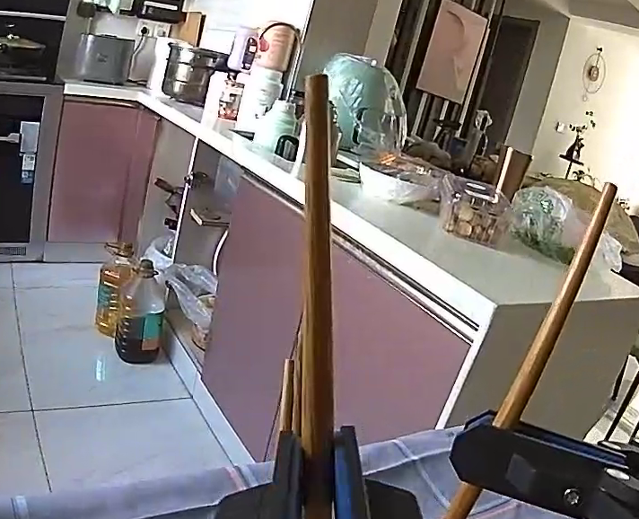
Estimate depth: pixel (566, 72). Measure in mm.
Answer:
4262mm
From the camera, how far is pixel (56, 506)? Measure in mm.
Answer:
311mm
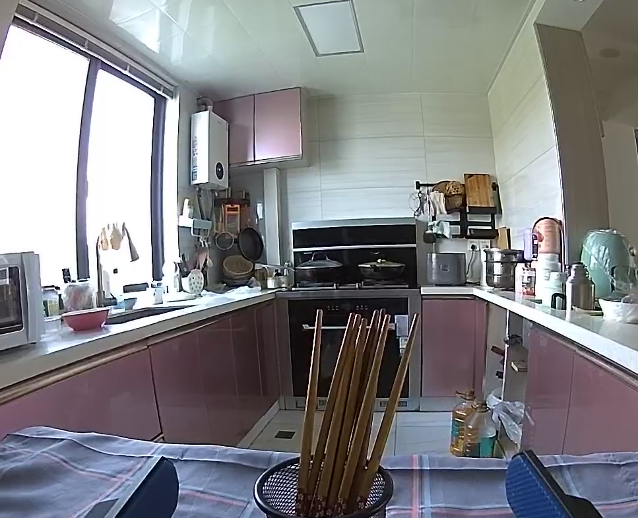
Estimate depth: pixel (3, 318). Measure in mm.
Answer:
788mm
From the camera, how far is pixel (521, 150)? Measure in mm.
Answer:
2192mm
